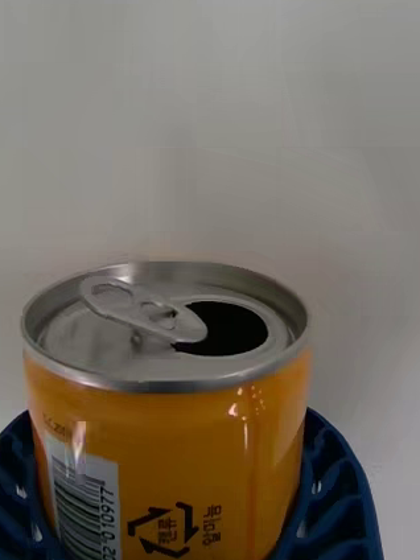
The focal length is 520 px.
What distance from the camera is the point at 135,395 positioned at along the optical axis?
0.088 metres

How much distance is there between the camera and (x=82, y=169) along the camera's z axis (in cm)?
13.1

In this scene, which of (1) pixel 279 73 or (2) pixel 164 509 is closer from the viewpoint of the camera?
(2) pixel 164 509

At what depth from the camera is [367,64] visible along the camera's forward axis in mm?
122

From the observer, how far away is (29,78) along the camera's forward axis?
0.126 metres

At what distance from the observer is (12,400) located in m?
0.149

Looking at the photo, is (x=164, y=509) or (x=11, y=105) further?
(x=11, y=105)

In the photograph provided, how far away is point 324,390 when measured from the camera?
14.3cm

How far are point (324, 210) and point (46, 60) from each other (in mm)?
80

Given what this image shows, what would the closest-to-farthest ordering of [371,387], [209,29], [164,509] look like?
[164,509] → [209,29] → [371,387]

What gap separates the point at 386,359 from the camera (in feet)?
0.459

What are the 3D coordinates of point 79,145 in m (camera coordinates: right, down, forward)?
(-0.034, -0.035, 0.130)

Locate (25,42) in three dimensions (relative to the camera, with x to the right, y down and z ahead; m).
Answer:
(-0.047, -0.060, 0.123)

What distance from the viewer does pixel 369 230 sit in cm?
13.2

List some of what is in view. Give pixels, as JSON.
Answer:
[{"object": "can", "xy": [172, 469]}]

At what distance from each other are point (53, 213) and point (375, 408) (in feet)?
0.326
